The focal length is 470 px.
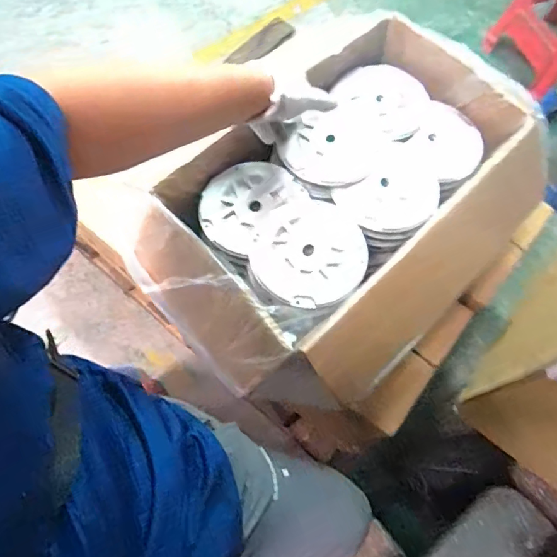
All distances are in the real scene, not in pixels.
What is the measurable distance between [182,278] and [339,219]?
8.10 inches

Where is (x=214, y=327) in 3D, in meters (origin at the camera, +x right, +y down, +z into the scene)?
(-0.075, 0.058, 0.546)

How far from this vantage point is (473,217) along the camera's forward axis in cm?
57.7

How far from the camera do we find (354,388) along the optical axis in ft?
1.806

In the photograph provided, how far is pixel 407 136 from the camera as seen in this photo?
0.647 meters

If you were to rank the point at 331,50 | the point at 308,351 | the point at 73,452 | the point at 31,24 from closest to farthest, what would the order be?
1. the point at 73,452
2. the point at 308,351
3. the point at 331,50
4. the point at 31,24

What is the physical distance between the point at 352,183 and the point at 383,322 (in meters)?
0.189

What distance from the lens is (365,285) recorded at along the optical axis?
1.721ft

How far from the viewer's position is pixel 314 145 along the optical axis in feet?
2.042

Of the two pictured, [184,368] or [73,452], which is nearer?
[73,452]

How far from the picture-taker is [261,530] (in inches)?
19.87

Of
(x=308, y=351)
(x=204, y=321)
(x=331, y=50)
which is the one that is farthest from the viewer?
(x=331, y=50)

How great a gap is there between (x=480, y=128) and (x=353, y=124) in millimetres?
180

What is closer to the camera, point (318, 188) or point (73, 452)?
point (73, 452)

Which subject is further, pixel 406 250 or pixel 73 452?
pixel 406 250

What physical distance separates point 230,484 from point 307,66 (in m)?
0.522

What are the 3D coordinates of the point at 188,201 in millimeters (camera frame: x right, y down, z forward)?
(-115, -98, 596)

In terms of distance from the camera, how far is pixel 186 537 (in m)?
0.443

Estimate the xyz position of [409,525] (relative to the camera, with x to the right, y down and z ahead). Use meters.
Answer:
(0.283, 0.536, 1.003)

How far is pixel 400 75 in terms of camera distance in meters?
0.683

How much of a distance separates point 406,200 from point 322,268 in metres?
0.151

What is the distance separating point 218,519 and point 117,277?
86.3cm

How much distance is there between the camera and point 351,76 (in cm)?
67.6
